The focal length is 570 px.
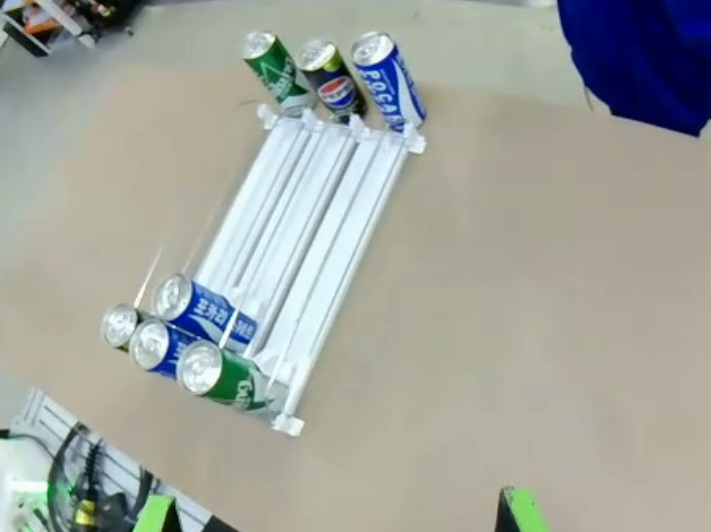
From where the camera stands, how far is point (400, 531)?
526mm

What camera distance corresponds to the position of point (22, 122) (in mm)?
2762

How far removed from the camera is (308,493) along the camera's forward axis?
0.576 meters

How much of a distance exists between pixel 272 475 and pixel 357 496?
0.340 ft

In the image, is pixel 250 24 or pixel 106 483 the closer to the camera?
pixel 106 483

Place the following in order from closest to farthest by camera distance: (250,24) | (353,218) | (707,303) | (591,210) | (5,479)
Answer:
(707,303)
(591,210)
(353,218)
(5,479)
(250,24)

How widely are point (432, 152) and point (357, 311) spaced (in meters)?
0.213

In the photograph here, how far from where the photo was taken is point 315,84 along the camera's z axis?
675 millimetres

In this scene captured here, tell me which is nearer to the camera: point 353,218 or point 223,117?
point 353,218

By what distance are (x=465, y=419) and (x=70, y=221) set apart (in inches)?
29.14

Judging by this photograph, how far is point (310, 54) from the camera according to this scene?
2.176ft

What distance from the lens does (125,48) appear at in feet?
8.588

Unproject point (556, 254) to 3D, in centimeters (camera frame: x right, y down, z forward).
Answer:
(21.0, -1.4, 57.8)

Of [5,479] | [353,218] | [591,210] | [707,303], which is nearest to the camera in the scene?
[707,303]

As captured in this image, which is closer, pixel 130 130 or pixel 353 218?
pixel 353 218

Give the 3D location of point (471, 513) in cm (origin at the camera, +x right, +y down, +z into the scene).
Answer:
(11.2, 23.5, 50.8)

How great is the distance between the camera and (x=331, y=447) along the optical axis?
58.7cm

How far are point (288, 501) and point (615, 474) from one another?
0.339 m

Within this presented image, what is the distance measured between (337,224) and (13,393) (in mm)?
1959

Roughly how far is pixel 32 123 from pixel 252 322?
2740 millimetres

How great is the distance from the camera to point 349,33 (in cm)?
209.8

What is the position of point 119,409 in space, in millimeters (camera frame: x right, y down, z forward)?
(-319, 188, 714)

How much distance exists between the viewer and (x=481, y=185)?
641 millimetres
